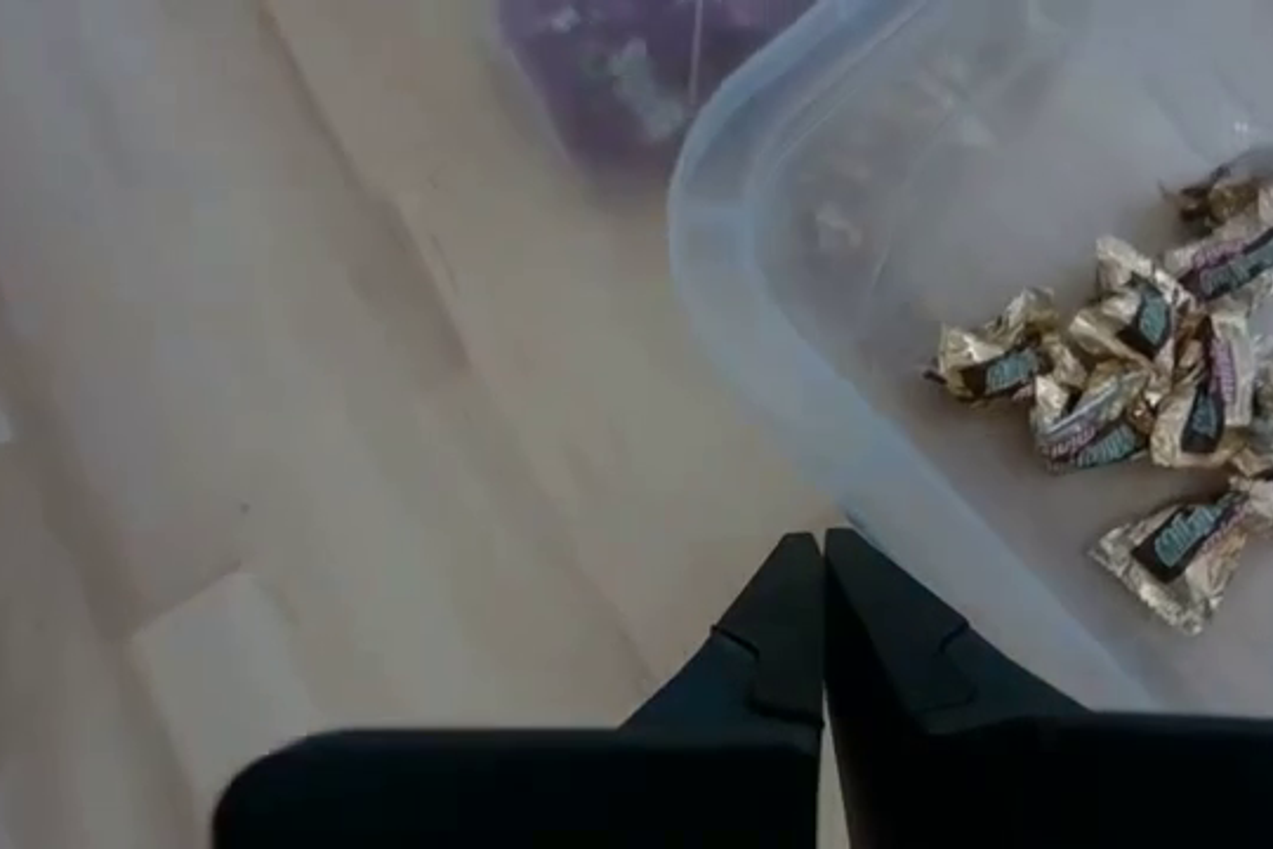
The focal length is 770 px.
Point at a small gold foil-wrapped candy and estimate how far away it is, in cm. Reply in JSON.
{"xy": [1264, 251], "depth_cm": 25.7}
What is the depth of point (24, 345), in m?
0.25
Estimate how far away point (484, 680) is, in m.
0.23
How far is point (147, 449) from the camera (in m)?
0.25
